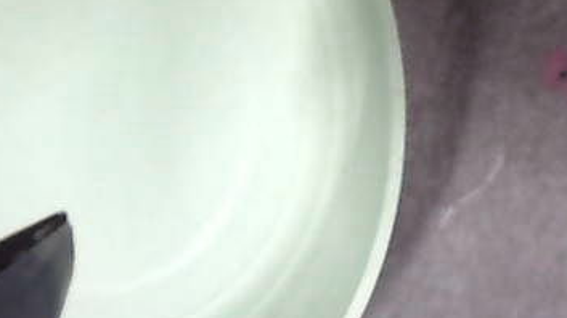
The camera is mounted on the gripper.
The lateral move that lines the hand up with the pale green plate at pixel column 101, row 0 is 6.6 centimetres to the left.
Counting only the direction the gripper points, the pale green plate is ahead of the jaw tips by 8.4 centimetres.
In the end effector's frame, the pale green plate's up/down displacement from the approach line is 2.3 centimetres up.
